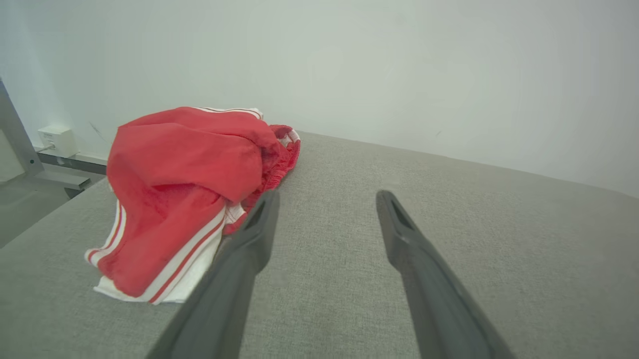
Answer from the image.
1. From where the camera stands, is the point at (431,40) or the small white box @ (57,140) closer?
the point at (431,40)
